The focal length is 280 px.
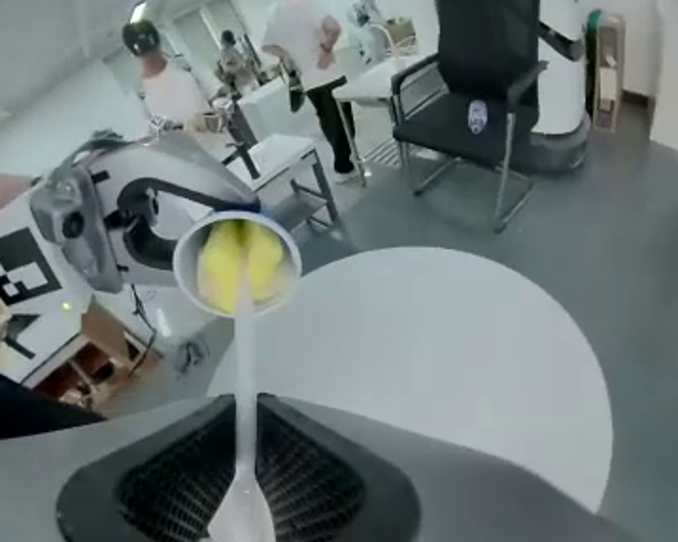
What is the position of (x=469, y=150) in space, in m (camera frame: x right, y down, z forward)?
(0.495, -0.427, 1.014)

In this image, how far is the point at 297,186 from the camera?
5.590 feet

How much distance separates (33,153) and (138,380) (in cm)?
520.6

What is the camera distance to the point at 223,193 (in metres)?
0.158

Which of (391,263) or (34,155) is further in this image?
(34,155)

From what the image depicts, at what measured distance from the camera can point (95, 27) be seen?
2238mm

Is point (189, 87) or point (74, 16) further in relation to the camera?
point (74, 16)

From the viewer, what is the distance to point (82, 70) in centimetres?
285.8

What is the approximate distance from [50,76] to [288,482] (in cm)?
580.6

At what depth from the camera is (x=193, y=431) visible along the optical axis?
76 mm

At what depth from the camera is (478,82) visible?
45.36 inches

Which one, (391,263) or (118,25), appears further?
(118,25)

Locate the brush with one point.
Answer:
(246,405)

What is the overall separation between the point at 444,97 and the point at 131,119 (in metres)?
5.226

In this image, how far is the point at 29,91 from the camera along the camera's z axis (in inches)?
88.62

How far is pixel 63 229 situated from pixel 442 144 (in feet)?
3.973

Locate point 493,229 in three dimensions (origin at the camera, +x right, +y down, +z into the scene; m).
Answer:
(0.734, -0.184, 1.339)

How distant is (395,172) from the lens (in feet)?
5.857
